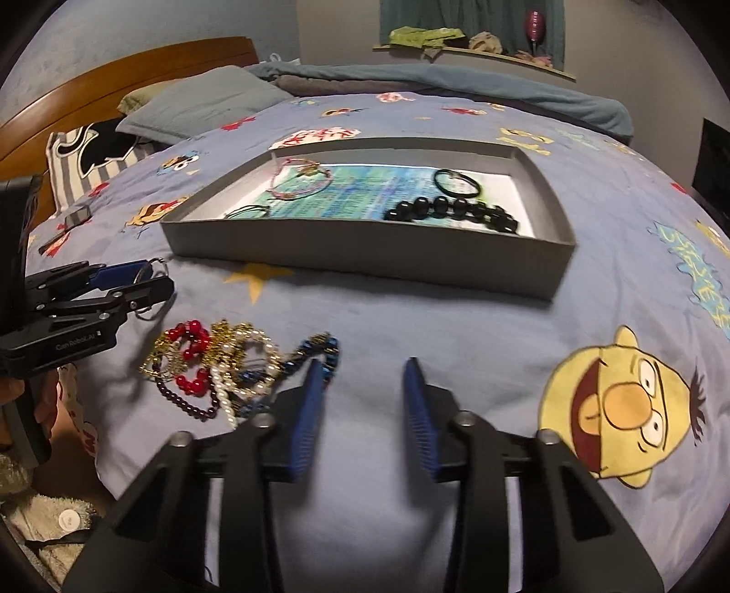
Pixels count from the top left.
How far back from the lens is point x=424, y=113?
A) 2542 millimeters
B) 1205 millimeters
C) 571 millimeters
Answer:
C
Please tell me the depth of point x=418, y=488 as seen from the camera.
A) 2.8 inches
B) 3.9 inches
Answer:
B
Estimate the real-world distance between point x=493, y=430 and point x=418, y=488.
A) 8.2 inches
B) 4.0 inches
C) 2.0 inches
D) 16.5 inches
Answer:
C
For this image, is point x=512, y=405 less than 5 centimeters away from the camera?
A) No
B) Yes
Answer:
A
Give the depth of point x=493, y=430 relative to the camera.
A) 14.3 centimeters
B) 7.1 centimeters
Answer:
B
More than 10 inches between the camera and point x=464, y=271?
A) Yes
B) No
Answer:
B
